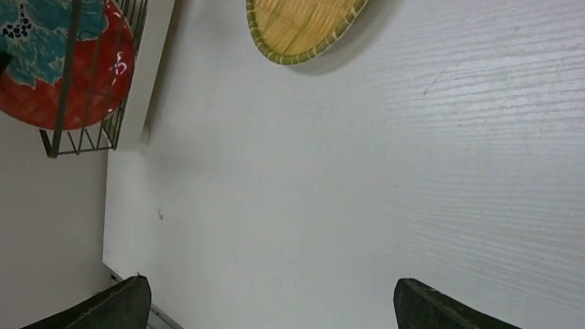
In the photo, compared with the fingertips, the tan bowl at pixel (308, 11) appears higher.
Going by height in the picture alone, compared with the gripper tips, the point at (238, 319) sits lower.
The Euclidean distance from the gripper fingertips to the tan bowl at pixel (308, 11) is 30 centimeters.
